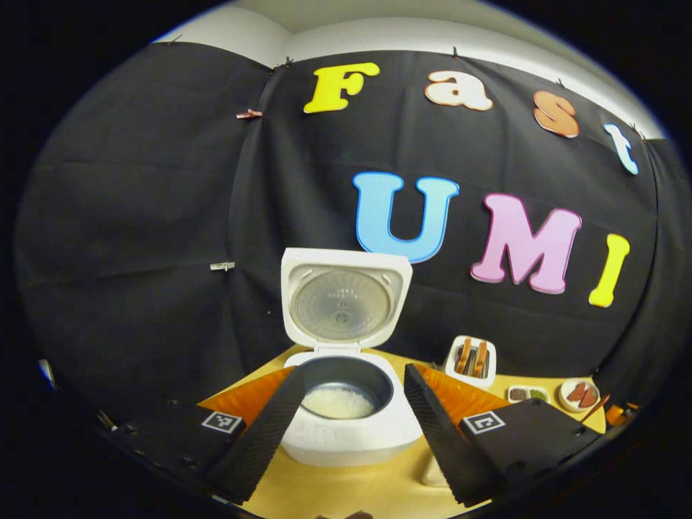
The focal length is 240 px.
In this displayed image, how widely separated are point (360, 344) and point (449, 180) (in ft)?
1.89

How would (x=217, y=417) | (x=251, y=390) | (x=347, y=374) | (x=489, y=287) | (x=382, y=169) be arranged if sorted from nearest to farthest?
(x=217, y=417) < (x=251, y=390) < (x=347, y=374) < (x=489, y=287) < (x=382, y=169)

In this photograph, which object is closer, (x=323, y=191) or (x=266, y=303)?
(x=323, y=191)

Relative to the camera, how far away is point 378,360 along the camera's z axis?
17.64 inches

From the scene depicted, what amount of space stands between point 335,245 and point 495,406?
0.72 meters

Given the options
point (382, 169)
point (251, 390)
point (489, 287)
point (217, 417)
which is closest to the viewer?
point (217, 417)

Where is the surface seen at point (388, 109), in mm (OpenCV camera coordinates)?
(140, -585, 626)

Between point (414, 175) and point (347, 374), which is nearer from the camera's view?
point (347, 374)

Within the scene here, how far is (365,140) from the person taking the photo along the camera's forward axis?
2.233 feet

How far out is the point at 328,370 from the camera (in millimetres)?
450

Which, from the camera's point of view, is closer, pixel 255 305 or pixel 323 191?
pixel 323 191

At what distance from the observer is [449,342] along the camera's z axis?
2.169ft

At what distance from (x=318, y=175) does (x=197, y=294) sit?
0.68 meters

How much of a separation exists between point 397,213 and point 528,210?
1.384ft

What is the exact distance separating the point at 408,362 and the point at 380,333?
277 millimetres

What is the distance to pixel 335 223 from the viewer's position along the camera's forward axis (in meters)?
0.77

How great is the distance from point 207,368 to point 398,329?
83.7 centimetres

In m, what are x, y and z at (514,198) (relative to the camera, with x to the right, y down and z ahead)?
(0.501, -0.211, 0.532)

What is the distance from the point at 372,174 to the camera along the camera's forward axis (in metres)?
0.69

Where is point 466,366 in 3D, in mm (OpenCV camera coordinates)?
(271, 273, 415)

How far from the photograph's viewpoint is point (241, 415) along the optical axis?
76mm

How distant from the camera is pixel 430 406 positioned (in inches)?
3.46

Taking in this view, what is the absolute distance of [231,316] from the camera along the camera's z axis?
0.88m
